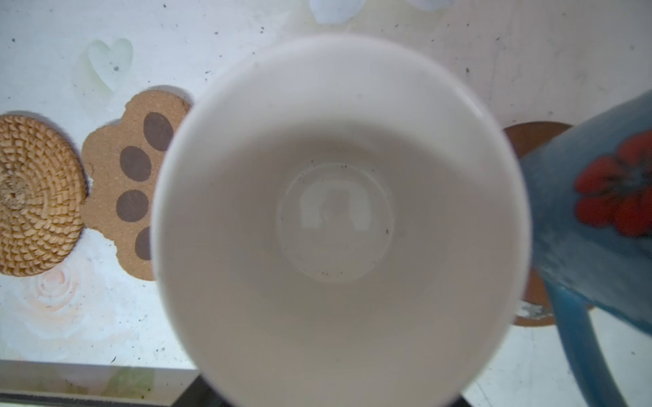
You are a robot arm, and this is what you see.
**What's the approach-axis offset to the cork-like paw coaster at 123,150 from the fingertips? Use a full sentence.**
Along the gripper's pointing direction, the cork-like paw coaster at 123,150 lies ahead of the fingertips by 96mm.

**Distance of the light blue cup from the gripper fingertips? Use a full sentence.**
Distance from the claw tips to the light blue cup is estimated at 106mm.

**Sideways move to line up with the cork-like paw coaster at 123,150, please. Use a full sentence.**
Measured sideways from the fingers, the position of the cork-like paw coaster at 123,150 is 130mm left.

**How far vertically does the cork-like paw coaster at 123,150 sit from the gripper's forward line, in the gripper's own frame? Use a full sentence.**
Aligning the fingers with the cork-like paw coaster at 123,150, as seen in the wrist camera, takes a vertical move of 55mm up.

